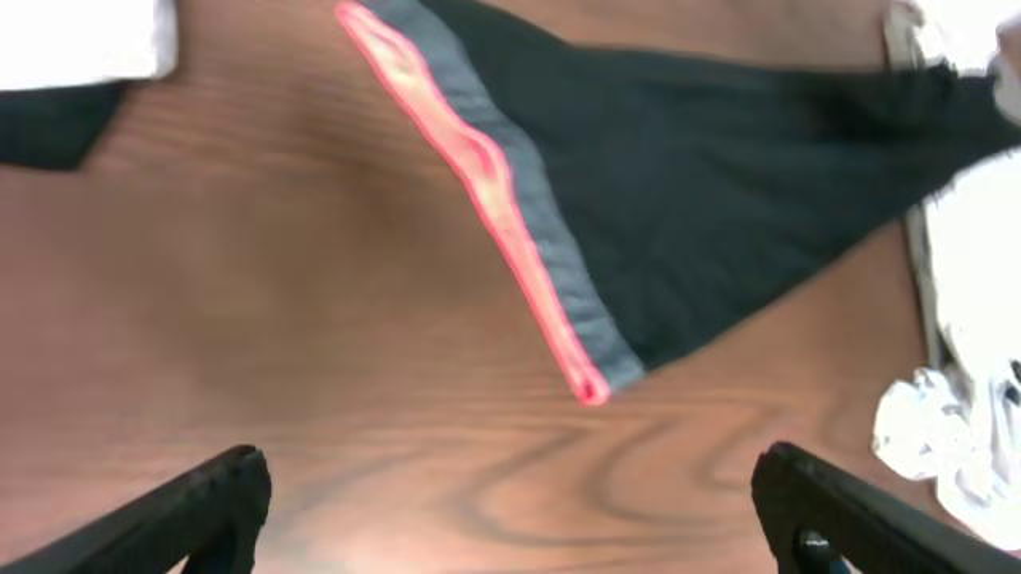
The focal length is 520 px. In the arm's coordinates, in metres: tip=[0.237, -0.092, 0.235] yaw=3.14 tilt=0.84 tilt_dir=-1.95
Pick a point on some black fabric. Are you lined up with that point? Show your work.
Black fabric: at (55, 118)
Going straight down, the gripper lands at: (356, 457)
Gap right in the picture ≈ -0.183 m
Gap up in the picture ≈ 0.180 m
Picture right, in the arm's axes = (cos(yaw), sin(yaw)) = (cos(3.14), sin(3.14)) = (-1.000, 0.002)
Picture up, in the arm's axes = (-sin(yaw), cos(yaw)) = (-0.002, -1.000)
Move = gap right * picture right + gap up * picture up = -0.183 * (-1.000, 0.002) + 0.180 * (-0.002, -1.000) = (0.183, -0.180) m
New position = tip + move = (0.237, -0.092) + (0.183, -0.180) = (0.420, -0.272) m
Length of the move = sqrt(0.183^2 + (-0.180)^2) = 0.257 m
Lined up (within 0.02 m)? 0.257 >= 0.02, so no
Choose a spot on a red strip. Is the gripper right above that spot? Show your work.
Red strip: at (466, 145)
Going straight down, the gripper lands at: (356, 457)
Gap right in the picture ≈ 0.056 m
Gap up in the picture ≈ 0.220 m
Picture right, in the arm's axes = (cos(yaw), sin(yaw)) = (cos(3.14), sin(3.14)) = (-1.000, 0.002)
Picture up, in the arm's axes = (-sin(yaw), cos(yaw)) = (-0.002, -1.000)
Move = gap right * picture right + gap up * picture up = 0.056 * (-1.000, 0.002) + 0.220 * (-0.002, -1.000) = (-0.056, -0.220) m
New position = tip + move = (0.237, -0.092) + (-0.056, -0.220) = (0.181, -0.312) m
Length of the move = sqrt((-0.056)^2 + (-0.220)^2) = 0.227 m
Lined up (within 0.02 m)? 0.227 >= 0.02, so no
